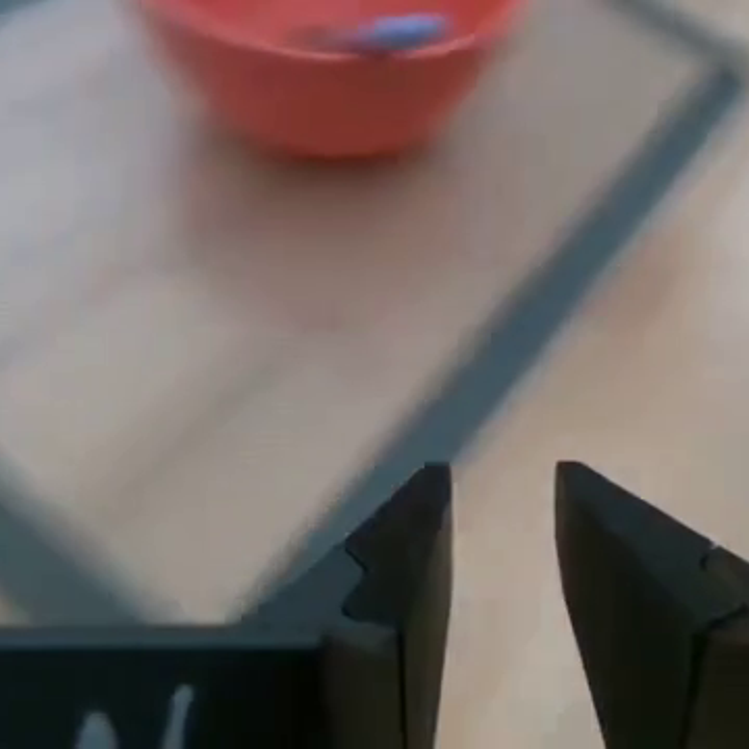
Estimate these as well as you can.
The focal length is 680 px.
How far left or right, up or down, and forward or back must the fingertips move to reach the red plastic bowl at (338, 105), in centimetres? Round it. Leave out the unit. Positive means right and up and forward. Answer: (-5, 6, 14)
